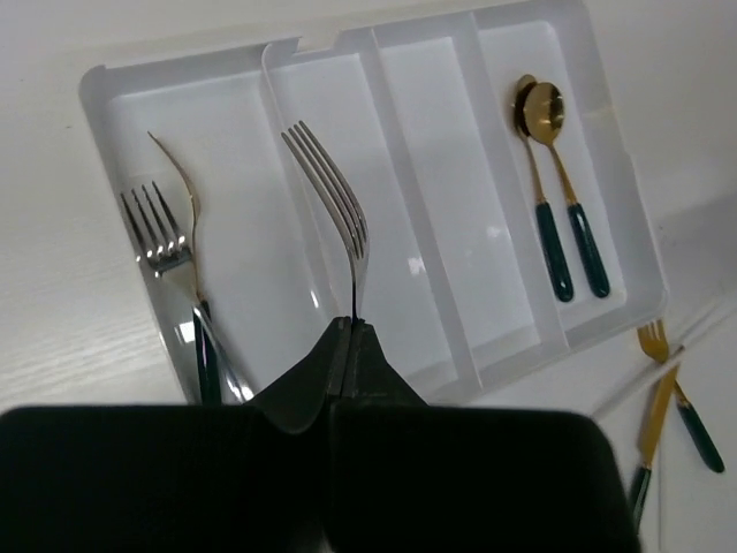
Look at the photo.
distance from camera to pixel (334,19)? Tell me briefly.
The z-distance from the camera to pixel (334,19) is 31.7 centimetres.

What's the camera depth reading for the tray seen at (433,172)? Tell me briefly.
The tray seen at (433,172) sits 34.5 centimetres from the camera.

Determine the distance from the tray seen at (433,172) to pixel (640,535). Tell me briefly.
The distance of the tray seen at (433,172) from pixel (640,535) is about 38.0 centimetres.

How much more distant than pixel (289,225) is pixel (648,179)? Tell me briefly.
Relative to pixel (289,225), pixel (648,179) is further back by 10.0 centimetres.

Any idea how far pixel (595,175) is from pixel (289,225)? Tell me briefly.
Pixel (289,225) lies at a distance from pixel (595,175) of about 26.8 centimetres.

